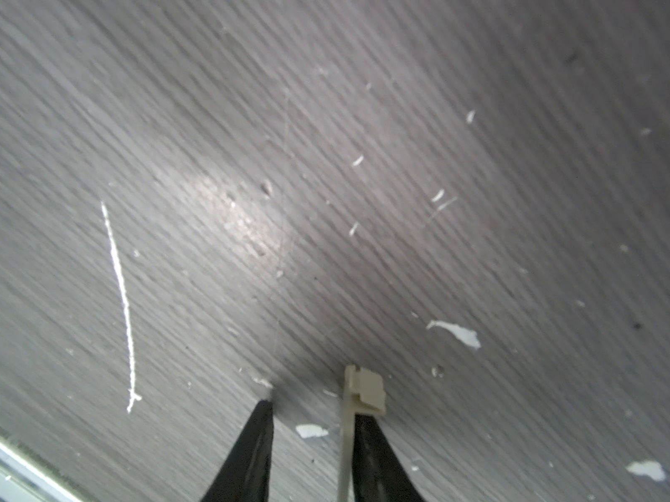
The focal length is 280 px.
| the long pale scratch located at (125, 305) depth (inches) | 3.5 |
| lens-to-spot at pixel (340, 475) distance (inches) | 3.4 |
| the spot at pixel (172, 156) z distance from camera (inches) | 2.9 |
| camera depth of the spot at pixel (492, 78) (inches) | 2.5 |
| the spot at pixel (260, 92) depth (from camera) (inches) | 2.6 |
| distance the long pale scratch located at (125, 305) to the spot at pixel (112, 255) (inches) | 0.7 |
